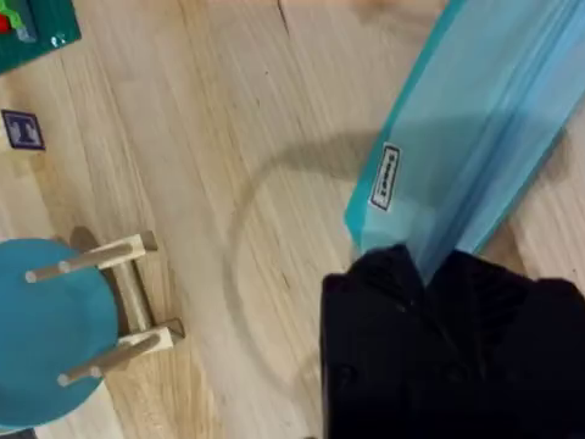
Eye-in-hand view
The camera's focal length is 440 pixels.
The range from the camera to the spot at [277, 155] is 29.5cm.
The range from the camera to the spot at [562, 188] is 24.5cm.
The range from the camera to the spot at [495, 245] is 25.8cm.
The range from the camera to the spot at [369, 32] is 26.9cm.
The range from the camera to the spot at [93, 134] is 33.8cm.
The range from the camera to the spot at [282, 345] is 30.7cm.
